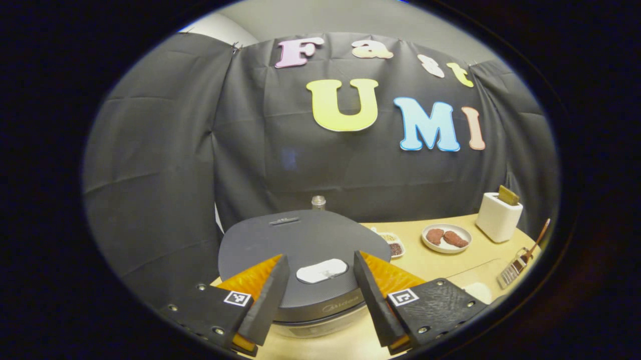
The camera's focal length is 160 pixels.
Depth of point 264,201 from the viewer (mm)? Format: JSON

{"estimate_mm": 770}

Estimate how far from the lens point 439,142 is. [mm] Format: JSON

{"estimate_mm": 640}

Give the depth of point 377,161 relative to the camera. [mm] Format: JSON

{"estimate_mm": 696}

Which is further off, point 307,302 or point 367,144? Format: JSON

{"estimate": "point 367,144"}

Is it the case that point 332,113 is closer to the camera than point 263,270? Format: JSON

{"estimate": false}

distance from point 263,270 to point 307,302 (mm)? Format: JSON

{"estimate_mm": 53}

